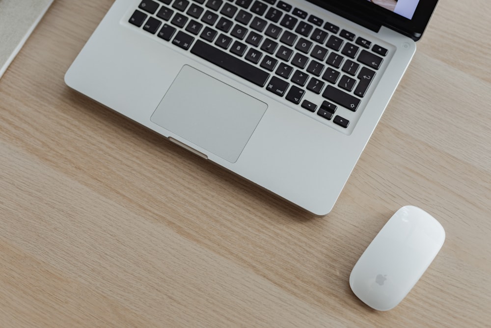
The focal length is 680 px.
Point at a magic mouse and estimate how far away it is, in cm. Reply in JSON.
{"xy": [396, 258], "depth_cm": 69.2}
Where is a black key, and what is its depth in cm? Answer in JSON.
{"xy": [230, 63], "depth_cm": 76.3}
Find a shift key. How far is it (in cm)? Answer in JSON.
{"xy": [341, 98], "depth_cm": 74.5}
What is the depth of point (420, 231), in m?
0.702
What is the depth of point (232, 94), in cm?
76.0
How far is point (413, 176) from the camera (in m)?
0.758
